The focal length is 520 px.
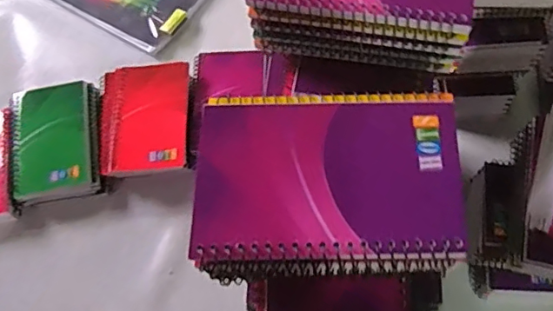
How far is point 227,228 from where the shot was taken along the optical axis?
25.8cm

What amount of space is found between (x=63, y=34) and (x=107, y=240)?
0.287 m

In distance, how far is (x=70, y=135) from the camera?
671 millimetres

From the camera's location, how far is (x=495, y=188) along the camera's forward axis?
464 mm

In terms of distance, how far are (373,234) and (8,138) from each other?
540 mm

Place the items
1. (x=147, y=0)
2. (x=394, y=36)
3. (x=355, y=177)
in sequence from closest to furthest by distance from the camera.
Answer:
(x=355, y=177)
(x=394, y=36)
(x=147, y=0)

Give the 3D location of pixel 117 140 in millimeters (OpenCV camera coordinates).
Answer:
(-169, -17, 614)

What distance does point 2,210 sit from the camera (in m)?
0.624

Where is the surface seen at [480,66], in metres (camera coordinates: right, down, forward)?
(0.216, -0.094, 0.524)

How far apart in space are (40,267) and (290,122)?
0.454m

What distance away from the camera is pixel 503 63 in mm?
512

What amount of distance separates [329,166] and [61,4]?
60.0 centimetres

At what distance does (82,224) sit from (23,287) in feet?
0.282

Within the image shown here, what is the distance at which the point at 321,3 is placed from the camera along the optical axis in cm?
29.8

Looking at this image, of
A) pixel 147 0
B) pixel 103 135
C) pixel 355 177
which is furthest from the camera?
pixel 147 0

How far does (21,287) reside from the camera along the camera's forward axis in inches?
24.39

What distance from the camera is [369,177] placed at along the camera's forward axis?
0.840 ft

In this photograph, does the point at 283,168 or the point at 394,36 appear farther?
the point at 394,36

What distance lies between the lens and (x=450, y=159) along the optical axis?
0.255 m

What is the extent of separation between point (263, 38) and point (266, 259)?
0.152 m

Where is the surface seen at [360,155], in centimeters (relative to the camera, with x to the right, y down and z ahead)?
(4.3, 0.0, 26.1)

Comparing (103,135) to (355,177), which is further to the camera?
(103,135)
